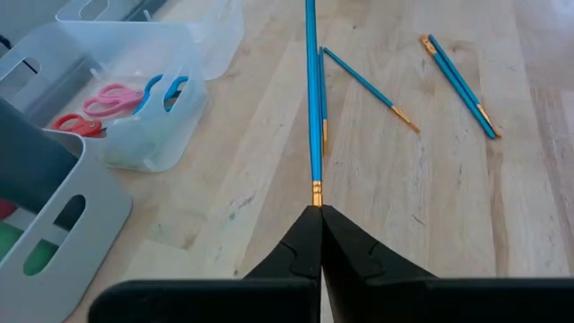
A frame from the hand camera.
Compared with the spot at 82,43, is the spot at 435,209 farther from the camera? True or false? False.
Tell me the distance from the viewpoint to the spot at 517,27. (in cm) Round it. About 36 cm.
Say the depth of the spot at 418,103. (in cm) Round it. About 31 cm.
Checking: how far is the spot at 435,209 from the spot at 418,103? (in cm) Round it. About 12 cm.
